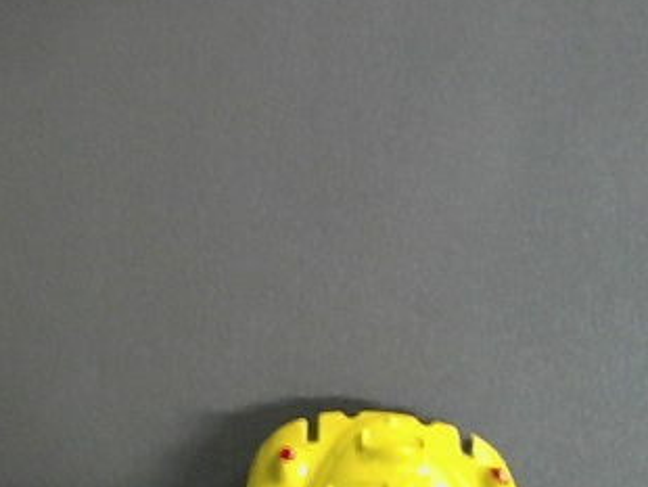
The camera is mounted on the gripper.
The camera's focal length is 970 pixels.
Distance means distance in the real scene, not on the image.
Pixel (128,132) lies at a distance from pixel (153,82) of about 1.0 cm.
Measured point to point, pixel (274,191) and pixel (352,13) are 3.4 cm apart.
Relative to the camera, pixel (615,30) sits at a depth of 17.1 cm.
